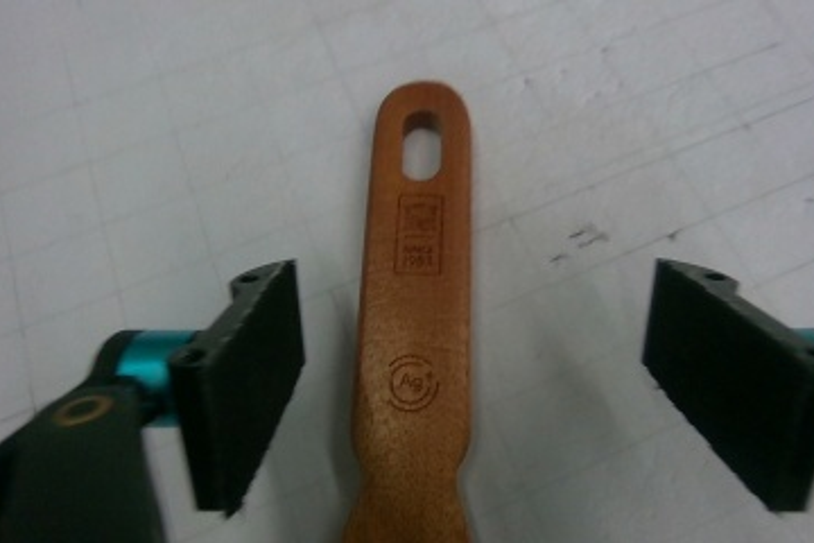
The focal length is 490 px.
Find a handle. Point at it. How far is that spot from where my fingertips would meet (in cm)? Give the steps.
Where the fingertips would meet: pixel (461, 299), depth ≈ 11.2 cm
Handle: pixel (410, 399), depth ≈ 10.1 cm
Ahead = object depth - fingertip depth = 10.1 - 11.2 = -1.1 cm
Right of the fingertips ≈ -1.1 cm
Down from the fingertips ≈ 2.0 cm
Straight-line distance = √(ahead² + right² + down²) = √((-1.1)² + (-1.1)² + 2.0²) = 2.5 cm
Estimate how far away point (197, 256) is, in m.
0.122
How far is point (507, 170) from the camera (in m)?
0.128
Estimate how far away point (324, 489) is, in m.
0.104
